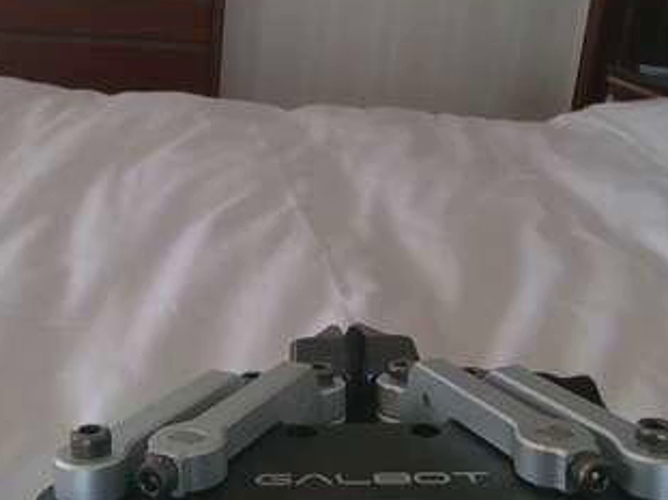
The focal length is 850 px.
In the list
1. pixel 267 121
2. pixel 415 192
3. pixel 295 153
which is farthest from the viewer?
pixel 267 121

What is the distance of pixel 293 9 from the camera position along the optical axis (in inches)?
128.04

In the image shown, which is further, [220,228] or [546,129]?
[546,129]

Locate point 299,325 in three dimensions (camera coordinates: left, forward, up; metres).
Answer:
(0.026, 0.628, -0.053)

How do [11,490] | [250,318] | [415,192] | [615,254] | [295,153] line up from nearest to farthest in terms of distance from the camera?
[11,490] < [250,318] < [615,254] < [415,192] < [295,153]

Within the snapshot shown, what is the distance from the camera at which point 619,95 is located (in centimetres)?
229.7

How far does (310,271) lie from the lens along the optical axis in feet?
2.351

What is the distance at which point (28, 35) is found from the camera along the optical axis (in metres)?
2.603

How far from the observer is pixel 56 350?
567mm

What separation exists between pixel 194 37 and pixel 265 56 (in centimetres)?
61.3

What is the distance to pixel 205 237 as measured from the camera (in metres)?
0.761

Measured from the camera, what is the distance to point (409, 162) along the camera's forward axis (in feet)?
3.504

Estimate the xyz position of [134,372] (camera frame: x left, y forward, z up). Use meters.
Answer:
(0.129, 0.554, -0.078)

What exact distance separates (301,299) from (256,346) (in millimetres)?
80

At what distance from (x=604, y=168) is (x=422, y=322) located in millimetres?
581

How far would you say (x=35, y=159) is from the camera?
92.4 cm

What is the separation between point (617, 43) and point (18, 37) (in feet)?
7.629

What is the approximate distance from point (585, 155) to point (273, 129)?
0.445 m

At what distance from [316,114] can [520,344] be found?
2.410ft

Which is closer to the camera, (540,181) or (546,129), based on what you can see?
(540,181)

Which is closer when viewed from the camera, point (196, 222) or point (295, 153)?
point (196, 222)

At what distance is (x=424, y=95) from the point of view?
11.517 feet

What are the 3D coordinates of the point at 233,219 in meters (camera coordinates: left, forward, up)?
(0.096, 0.805, 0.030)
